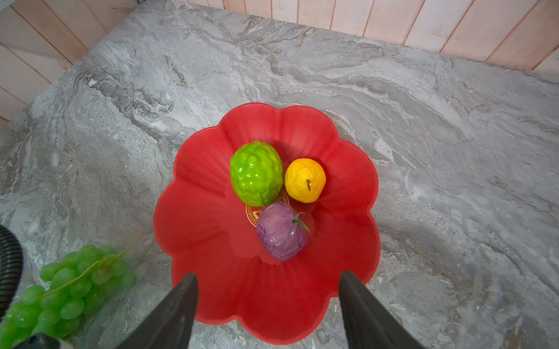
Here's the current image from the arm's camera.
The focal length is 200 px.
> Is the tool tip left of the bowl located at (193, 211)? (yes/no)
no
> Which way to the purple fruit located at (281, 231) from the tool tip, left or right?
right
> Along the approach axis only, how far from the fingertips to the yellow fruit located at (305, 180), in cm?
12.3 centimetres
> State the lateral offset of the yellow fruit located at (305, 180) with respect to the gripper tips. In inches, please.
right by 1.8 inches
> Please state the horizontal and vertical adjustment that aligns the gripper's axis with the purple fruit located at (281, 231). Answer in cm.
right by 1.7 centimetres; down by 5.3 centimetres
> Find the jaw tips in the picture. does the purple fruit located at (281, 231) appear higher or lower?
higher
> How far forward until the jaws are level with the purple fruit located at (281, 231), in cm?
9.0 centimetres
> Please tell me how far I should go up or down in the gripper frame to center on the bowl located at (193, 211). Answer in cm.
down by 7.0 centimetres
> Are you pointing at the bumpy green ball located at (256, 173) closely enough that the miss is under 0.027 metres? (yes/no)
yes
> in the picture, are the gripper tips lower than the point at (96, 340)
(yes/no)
no
